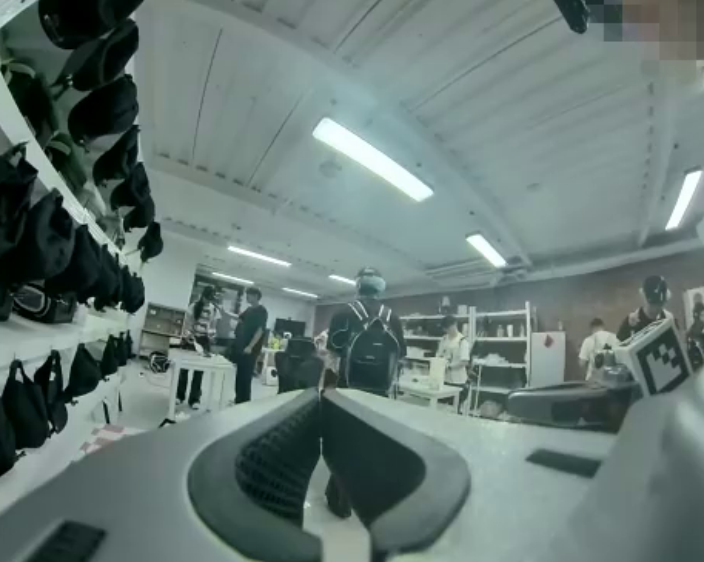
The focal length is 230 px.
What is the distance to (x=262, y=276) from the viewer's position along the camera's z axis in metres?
4.949

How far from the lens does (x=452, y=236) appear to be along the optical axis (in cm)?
350.1

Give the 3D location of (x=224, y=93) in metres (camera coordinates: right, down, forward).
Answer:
(-0.953, -1.502, 1.344)

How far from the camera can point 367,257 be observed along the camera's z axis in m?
4.637

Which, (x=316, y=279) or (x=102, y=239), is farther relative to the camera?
(x=316, y=279)

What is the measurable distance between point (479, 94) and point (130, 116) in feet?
6.565

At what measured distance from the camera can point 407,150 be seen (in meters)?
1.941

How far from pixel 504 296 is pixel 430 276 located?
4.835 ft

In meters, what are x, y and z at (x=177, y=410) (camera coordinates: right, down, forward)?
(-2.014, 1.584, 2.084)

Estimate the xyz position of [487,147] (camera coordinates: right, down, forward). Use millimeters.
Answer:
(1224, -1155, 1777)

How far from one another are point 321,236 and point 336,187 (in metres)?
1.378

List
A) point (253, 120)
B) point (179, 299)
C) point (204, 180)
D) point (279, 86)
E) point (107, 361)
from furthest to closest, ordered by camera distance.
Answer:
point (179, 299), point (204, 180), point (253, 120), point (279, 86), point (107, 361)

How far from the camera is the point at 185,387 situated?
2.458 m

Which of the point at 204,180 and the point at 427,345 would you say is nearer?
the point at 204,180

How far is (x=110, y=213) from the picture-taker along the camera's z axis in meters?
0.818

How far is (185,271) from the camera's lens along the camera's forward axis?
165.62 inches

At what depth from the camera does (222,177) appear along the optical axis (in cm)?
238.6

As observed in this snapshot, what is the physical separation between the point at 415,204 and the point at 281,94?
194.1 centimetres

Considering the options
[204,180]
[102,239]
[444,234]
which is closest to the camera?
[102,239]

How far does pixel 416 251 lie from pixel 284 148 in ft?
9.713

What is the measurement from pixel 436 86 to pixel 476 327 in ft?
12.633

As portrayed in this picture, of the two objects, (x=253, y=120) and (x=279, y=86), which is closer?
(x=279, y=86)

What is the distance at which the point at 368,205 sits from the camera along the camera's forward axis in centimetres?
292.0
